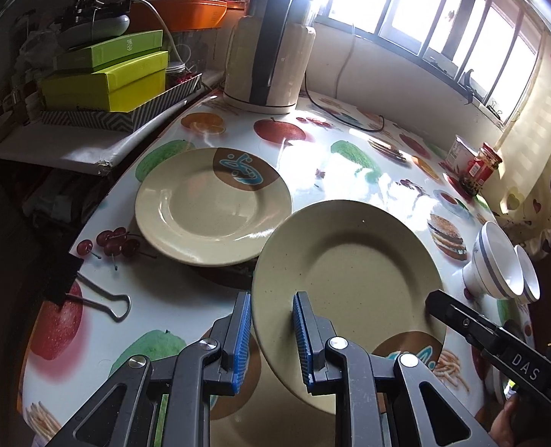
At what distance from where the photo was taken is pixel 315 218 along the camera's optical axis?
0.503 ft

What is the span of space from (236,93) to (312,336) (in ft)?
1.305

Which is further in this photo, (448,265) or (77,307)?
(448,265)

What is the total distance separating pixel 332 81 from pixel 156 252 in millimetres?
616

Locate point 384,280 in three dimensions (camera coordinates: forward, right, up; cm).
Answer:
(14.9, 7.8, -4.0)

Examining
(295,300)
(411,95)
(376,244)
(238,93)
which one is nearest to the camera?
(295,300)

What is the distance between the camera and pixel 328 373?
6.6 centimetres

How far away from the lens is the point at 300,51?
0.306 meters

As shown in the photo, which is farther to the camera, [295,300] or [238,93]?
[238,93]

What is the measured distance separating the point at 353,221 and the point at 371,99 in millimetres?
573

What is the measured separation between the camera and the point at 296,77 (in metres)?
0.350

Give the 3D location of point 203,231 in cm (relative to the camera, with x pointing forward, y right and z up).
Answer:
(19.4, -6.2, -0.7)

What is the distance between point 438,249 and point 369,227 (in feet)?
0.604

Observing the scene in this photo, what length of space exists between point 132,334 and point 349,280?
0.160m

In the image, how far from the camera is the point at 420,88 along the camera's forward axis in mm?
490

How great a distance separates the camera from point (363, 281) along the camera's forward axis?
0.146 m

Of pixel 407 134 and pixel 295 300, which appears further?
pixel 407 134

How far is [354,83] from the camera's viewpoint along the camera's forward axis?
1.761ft

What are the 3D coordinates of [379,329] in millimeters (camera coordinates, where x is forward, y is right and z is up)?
(129, 68, -68)

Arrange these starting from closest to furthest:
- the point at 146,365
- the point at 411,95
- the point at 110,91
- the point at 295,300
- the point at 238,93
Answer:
the point at 146,365 < the point at 295,300 < the point at 110,91 < the point at 238,93 < the point at 411,95

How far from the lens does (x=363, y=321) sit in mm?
131

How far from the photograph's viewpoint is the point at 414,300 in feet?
0.468

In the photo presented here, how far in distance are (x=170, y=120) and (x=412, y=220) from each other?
1.393ft
